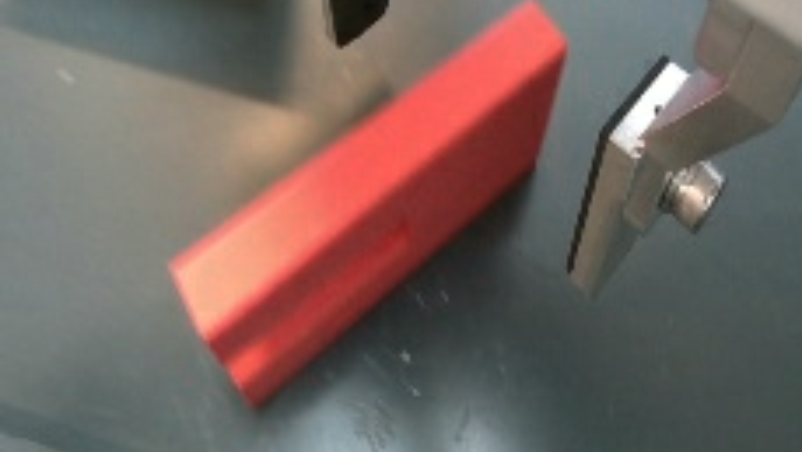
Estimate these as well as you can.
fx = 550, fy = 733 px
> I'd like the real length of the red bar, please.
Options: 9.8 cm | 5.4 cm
9.8 cm
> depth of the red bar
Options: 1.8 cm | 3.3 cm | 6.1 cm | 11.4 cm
11.4 cm
